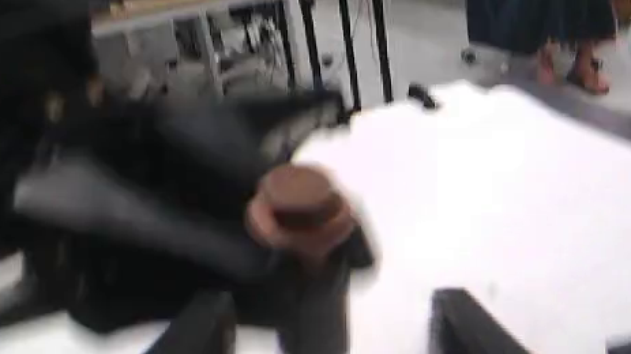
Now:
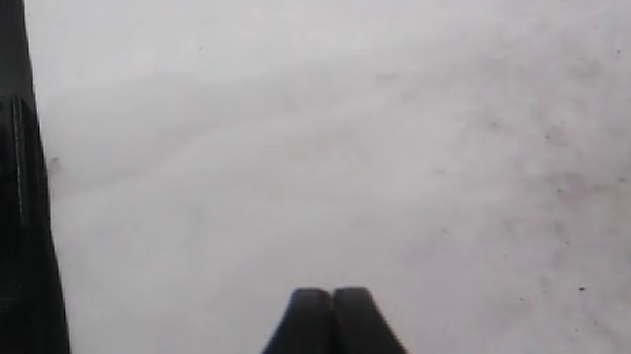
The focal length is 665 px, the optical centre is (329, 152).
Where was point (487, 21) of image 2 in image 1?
[419, 327]
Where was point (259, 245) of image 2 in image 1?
out of view
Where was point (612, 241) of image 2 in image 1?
out of view
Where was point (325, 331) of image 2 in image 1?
on the gripper
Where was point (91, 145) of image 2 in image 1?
out of view
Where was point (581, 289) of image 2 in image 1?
out of view
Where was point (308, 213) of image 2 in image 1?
out of view
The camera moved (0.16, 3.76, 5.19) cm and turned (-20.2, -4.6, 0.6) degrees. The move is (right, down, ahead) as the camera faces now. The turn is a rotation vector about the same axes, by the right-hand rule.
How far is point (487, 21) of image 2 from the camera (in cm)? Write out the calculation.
Match in image 1: (419, 327)
Lens distortion: small
With the camera's turn undone = (419, 327) rotated by (20.2, 4.6, -0.6) degrees = (472, 88)
Parallax in y = 88 - 21 = 67 px
Pixels from centre = 88 - 152 = -64 px
Depth = (focal length * move down - pixels from centre * move ahead) / parallax = (665 * 3.76 - (-64) * 5.19) / 67 = (2500.4 - (-332.16)) / 67 = 2832.56 / 67 = 42.3 cm
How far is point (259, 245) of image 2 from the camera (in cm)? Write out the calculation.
Match in image 1: out of view, so can't triangulate
Depth: about 32.9 cm
